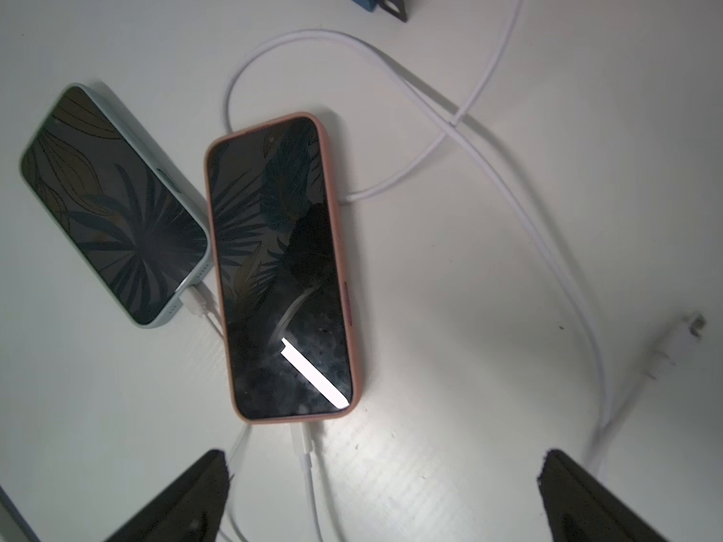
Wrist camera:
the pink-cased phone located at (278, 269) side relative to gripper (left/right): Left
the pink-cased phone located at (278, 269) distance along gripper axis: 0.095 m
